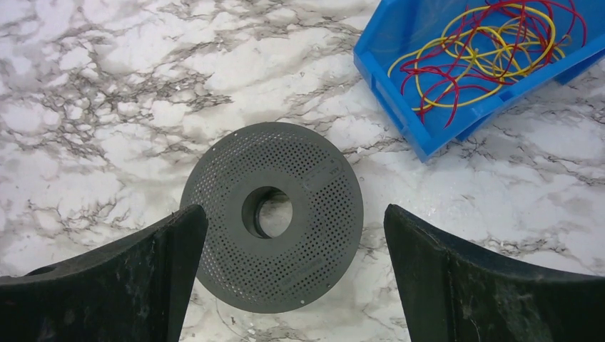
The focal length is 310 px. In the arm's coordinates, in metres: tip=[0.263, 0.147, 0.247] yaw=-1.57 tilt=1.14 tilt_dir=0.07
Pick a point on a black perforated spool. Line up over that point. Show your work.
Black perforated spool: pixel (321, 214)
Spot straight below the gripper: (328, 235)
Gap right in the image ~ -0.007 m
Gap up in the image ~ 0.021 m
Image right, in the arm's axes = (cos(yaw), sin(yaw)) = (cos(-1.57), sin(-1.57)) = (0.001, -1.000)
Image up, in the arm's axes = (-sin(yaw), cos(yaw)) = (1.000, 0.001)
Move = gap right * image right + gap up * image up = -0.007 * (0.001, -1.000) + 0.021 * (1.000, 0.001) = (0.021, 0.007) m
Goal = tip + move = (0.263, 0.147) + (0.021, 0.007) = (0.284, 0.154) m
Length of the move = sqrt(0.021**2 + 0.007**2) = 0.022 m
Already lined up (within 0.02 m)? 0.022 >= 0.02, so no
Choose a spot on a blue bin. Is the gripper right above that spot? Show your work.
Blue bin: pixel (386, 83)
Spot straight below the gripper: (328, 235)
Gap right in the image ~ 0.069 m
Gap up in the image ~ 0.164 m
Image right, in the arm's axes = (cos(yaw), sin(yaw)) = (cos(-1.57), sin(-1.57)) = (0.001, -1.000)
Image up, in the arm's axes = (-sin(yaw), cos(yaw)) = (1.000, 0.001)
Move = gap right * image right + gap up * image up = 0.069 * (0.001, -1.000) + 0.164 * (1.000, 0.001) = (0.164, -0.069) m
Goal = tip + move = (0.263, 0.147) + (0.164, -0.069) = (0.427, 0.078) m
Length of the move = sqrt(0.164**2 + (-0.069)**2) = 0.178 m
Lined up (within 0.02 m)? 0.178 >= 0.02, so no
